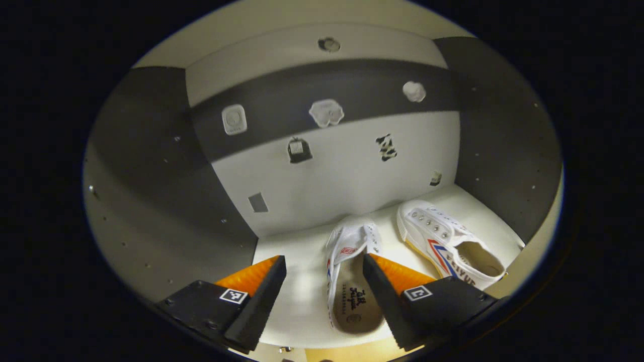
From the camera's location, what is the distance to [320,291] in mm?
183

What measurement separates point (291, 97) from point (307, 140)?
0.08 m

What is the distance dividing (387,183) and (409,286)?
0.760ft

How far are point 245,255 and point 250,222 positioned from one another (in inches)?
3.04

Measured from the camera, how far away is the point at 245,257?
239mm

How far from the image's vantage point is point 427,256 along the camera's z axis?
0.553 feet

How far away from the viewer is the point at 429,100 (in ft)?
0.65

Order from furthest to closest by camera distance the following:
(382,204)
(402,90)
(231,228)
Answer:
1. (382,204)
2. (231,228)
3. (402,90)

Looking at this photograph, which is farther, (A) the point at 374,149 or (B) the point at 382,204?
(B) the point at 382,204

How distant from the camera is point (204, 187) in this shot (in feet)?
0.64

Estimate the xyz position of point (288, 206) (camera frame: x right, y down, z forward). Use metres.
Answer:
(-0.059, 0.047, 0.281)

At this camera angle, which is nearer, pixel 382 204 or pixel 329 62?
pixel 329 62

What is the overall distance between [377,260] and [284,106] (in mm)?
234

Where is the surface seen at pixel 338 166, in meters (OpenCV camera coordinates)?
(0.027, -0.031, 0.251)

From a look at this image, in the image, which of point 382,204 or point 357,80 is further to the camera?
point 382,204

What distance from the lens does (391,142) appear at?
0.781ft

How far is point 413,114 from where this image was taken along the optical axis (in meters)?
0.21

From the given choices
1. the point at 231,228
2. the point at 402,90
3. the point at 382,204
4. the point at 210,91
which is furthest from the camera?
the point at 382,204

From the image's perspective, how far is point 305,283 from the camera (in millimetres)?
199

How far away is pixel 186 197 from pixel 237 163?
10.2 cm

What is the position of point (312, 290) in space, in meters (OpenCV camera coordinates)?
(-0.012, 0.178, 0.186)

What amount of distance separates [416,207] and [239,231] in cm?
30.9

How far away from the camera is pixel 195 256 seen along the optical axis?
0.429ft
